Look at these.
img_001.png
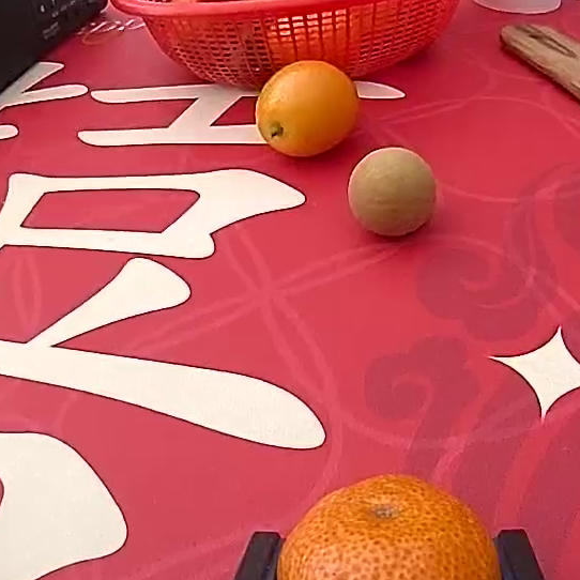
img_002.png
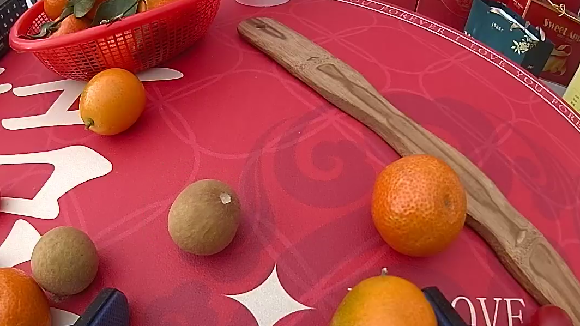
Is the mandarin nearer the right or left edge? left
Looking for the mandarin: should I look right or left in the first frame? right
